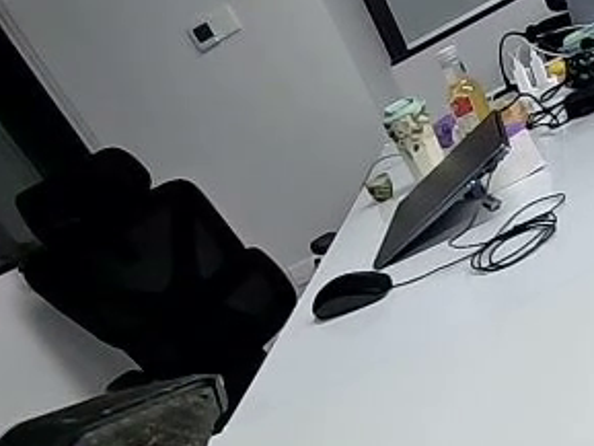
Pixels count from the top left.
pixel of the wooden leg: not in frame
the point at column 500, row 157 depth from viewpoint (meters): 0.768
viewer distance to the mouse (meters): 0.765
